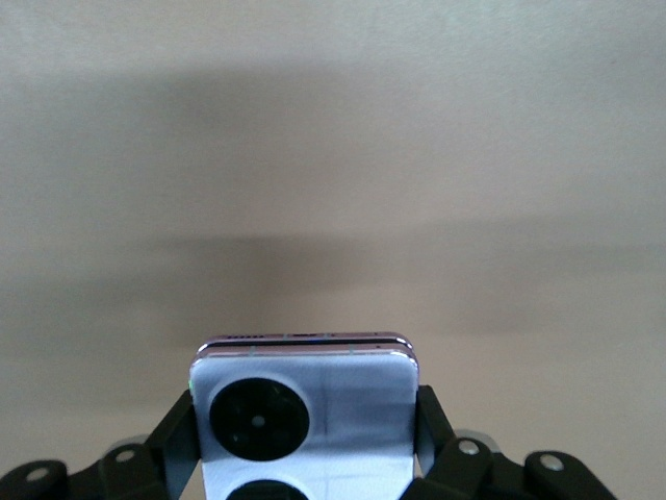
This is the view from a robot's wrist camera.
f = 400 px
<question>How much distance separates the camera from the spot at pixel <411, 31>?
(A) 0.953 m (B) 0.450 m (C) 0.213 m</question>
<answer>C</answer>
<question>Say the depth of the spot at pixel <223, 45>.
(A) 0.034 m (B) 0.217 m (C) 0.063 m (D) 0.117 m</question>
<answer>B</answer>
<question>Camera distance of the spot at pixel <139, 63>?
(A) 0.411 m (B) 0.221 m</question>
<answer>B</answer>
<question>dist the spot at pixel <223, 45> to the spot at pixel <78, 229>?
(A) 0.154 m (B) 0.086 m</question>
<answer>A</answer>
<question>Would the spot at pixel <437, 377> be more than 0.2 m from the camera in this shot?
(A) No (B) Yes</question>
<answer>B</answer>
